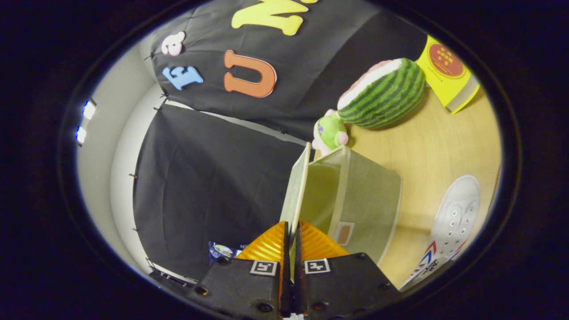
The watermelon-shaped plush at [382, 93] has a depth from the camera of 216 millimeters.
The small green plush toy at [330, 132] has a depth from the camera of 459 millimeters.
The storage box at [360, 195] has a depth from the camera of 182 millimeters.
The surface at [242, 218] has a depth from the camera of 981 millimeters.
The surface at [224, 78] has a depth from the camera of 616 millimeters.
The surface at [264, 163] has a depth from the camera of 1030 millimeters.
